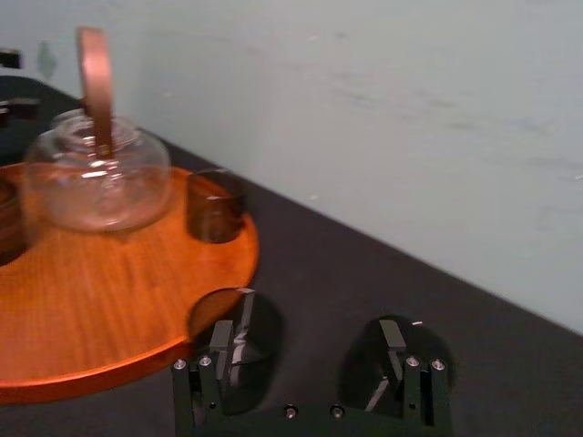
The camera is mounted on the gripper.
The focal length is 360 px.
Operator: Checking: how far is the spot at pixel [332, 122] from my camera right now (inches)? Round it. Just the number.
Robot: 18
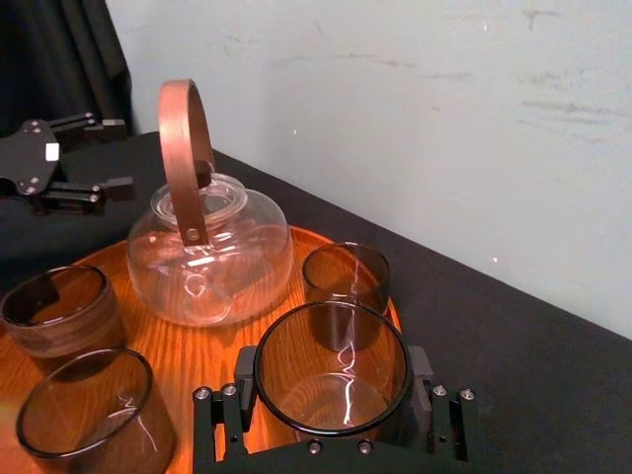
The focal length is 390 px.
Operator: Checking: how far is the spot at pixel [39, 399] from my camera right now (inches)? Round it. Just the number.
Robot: 8
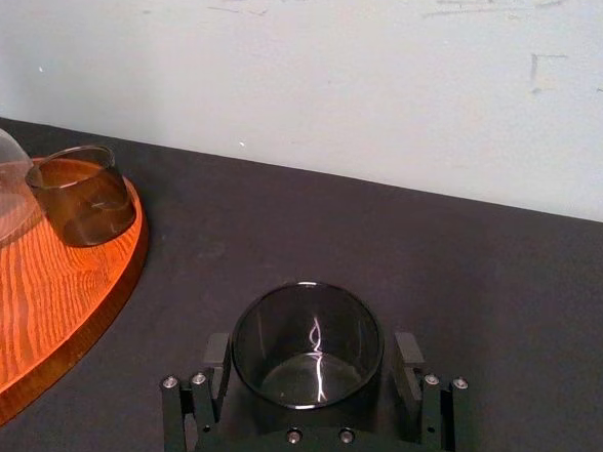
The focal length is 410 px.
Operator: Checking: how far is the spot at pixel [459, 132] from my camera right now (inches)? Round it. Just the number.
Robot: 13
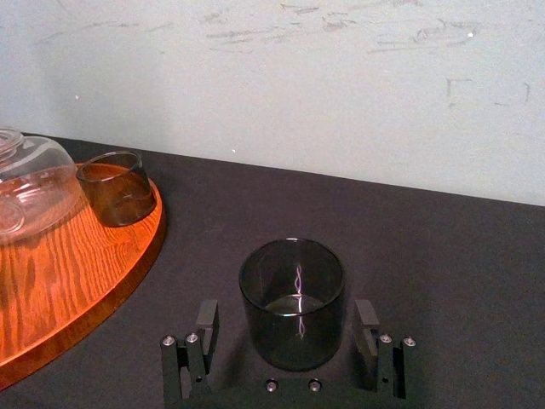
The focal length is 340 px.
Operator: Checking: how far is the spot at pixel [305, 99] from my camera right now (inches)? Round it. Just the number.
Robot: 15
